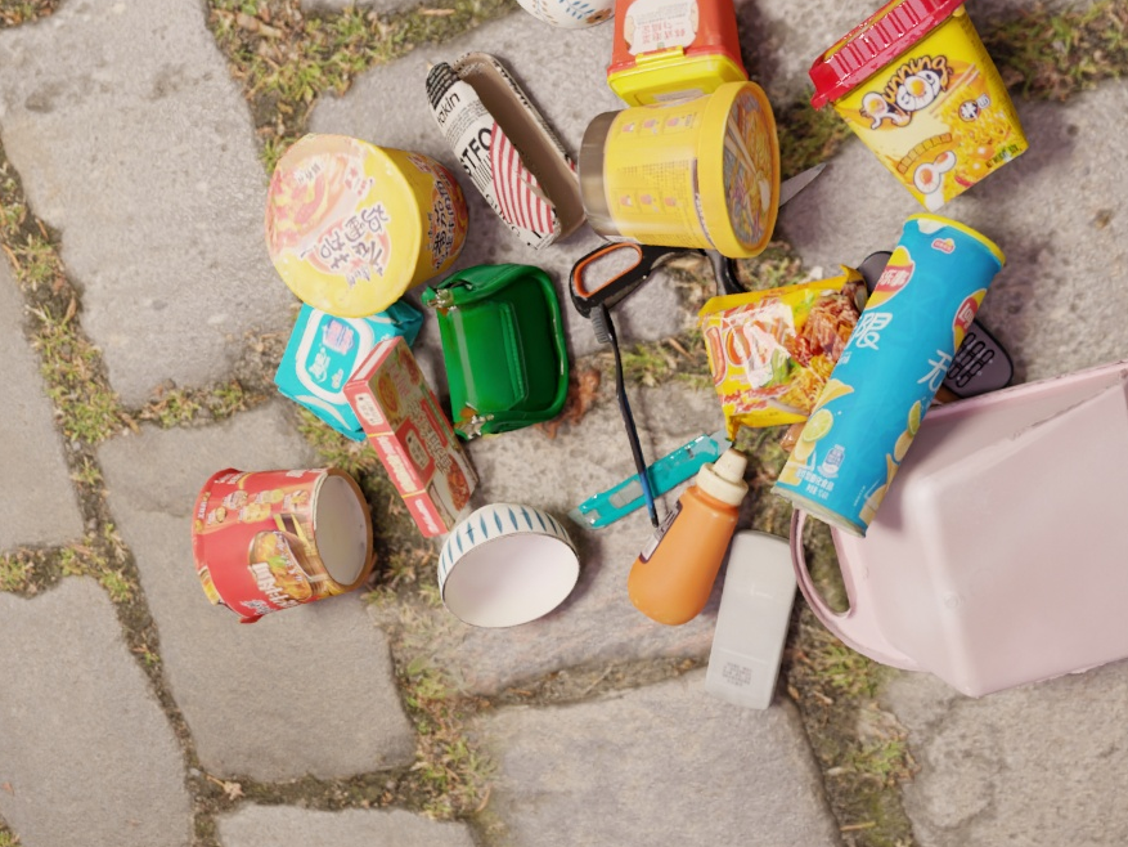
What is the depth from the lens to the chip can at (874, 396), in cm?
78.8
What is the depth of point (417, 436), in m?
0.955
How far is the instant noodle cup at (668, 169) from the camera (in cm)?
83.1
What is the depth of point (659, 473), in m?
0.958
